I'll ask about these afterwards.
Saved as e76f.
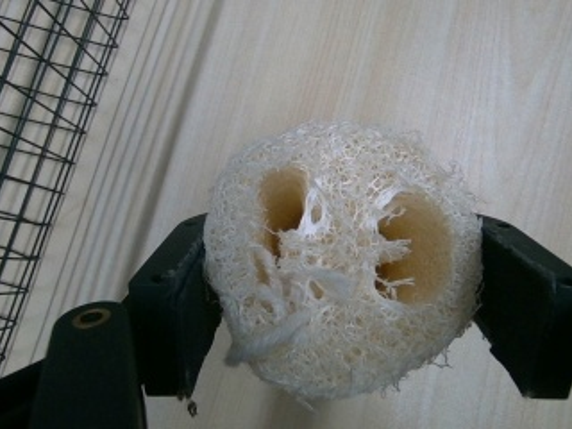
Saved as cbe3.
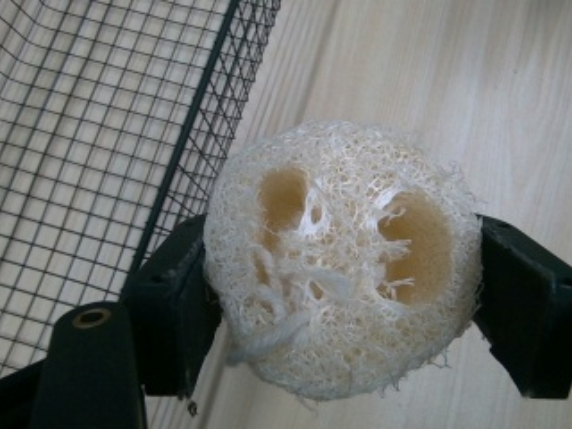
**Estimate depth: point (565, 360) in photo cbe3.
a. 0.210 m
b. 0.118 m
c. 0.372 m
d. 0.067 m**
d.

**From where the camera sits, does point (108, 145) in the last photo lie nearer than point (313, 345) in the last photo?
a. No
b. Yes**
a.

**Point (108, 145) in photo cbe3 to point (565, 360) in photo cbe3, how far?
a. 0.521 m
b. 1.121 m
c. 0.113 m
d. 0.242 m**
d.

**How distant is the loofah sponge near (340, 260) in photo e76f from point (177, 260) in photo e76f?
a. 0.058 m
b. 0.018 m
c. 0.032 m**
c.

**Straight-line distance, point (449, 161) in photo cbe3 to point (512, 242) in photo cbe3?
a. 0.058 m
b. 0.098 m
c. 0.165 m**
c.

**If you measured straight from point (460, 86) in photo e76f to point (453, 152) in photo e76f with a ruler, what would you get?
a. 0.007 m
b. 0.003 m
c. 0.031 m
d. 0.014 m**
c.

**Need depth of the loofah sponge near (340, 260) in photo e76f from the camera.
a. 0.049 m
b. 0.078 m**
b.

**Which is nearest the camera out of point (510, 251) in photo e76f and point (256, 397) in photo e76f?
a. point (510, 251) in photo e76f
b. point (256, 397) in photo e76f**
a.

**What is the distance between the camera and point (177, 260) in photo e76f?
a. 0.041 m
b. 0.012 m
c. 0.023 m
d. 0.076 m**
d.

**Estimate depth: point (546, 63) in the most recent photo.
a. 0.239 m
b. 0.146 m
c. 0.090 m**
a.

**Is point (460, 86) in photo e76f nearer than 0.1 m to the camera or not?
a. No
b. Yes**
a.

